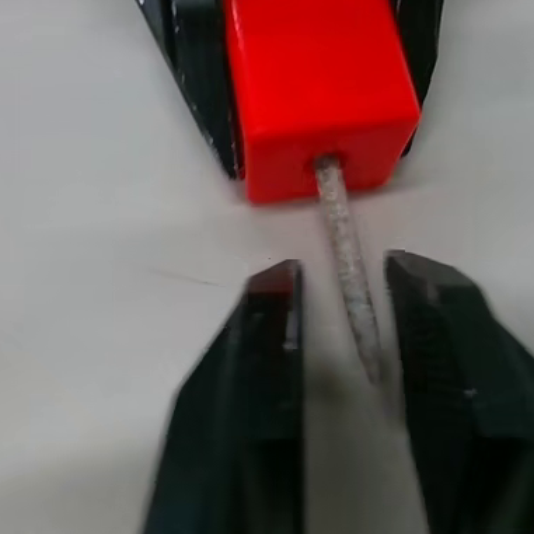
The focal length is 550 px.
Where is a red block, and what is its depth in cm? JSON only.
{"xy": [318, 69], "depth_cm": 8.9}
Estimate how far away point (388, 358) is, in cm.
9.7
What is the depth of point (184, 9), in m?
0.092
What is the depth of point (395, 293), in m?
0.096
